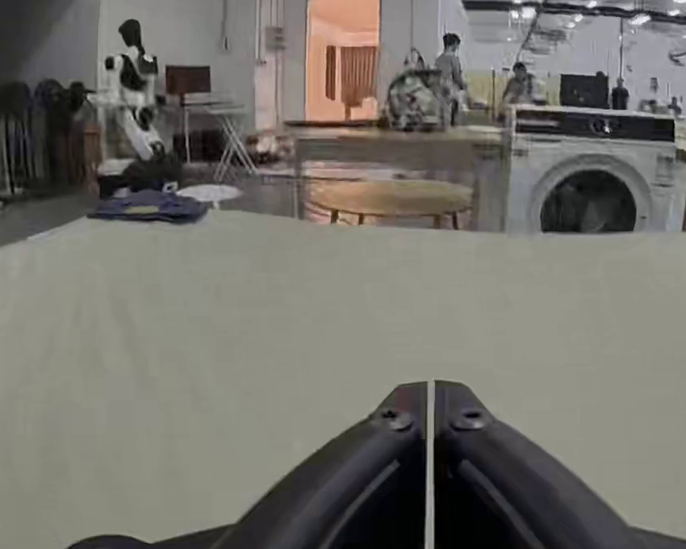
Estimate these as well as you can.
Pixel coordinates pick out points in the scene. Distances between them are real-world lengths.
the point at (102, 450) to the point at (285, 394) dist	19.2 centimeters
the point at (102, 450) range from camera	37.7 centimeters
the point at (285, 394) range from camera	47.6 centimeters
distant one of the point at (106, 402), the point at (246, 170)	the point at (246, 170)
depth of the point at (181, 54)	533.4 centimeters
